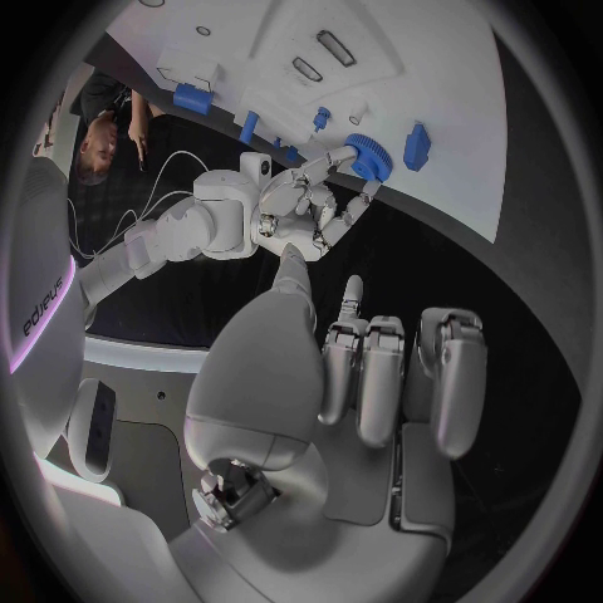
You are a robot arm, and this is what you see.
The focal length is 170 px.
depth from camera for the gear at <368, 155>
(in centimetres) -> About 14.6 cm from the camera.
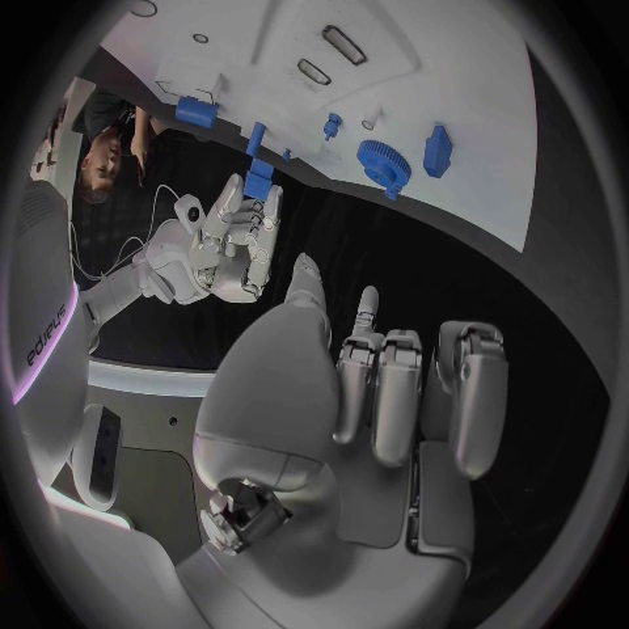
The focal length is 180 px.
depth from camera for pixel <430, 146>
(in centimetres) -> About 7.7 cm from the camera.
